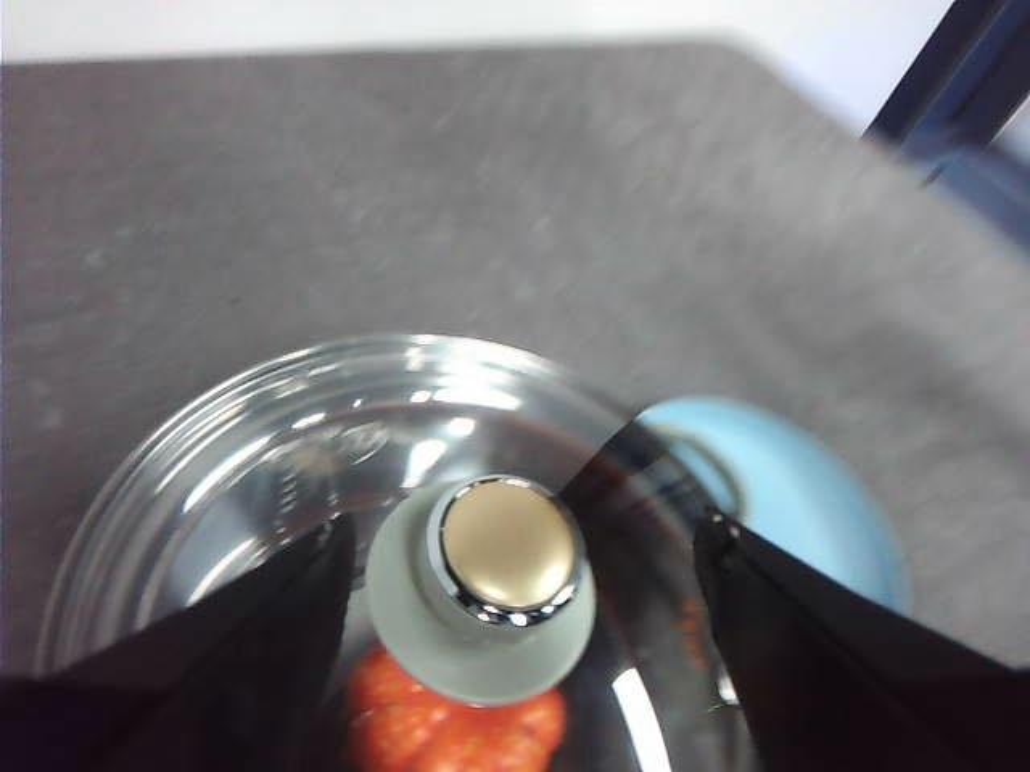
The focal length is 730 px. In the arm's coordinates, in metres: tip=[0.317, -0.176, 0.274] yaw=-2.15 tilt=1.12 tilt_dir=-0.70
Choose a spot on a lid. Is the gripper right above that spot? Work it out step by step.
Lid: at (290, 483)
Where the gripper would land: (445, 705)
Error right in the image ≈ -0.061 m
Error up in the image ≈ 0.103 m
Image right, in the arm's axes = (cos(yaw), sin(yaw)) = (cos(-2.15), sin(-2.15)) = (-0.547, -0.837)
Image up, in the arm's axes = (-sin(yaw), cos(yaw)) = (0.837, -0.547)
Move = error right * image right + error up * image up = -0.061 * (-0.547, -0.837) + 0.103 * (0.837, -0.547) = (0.120, -0.005) m
Target = tip + move = (0.317, -0.176) + (0.120, -0.005) = (0.437, -0.181) m
Length of the move = sqrt(0.120^2 + (-0.005)^2) = 0.120 m
Lined up (within 0.02 m)? 0.120 >= 0.02, so no
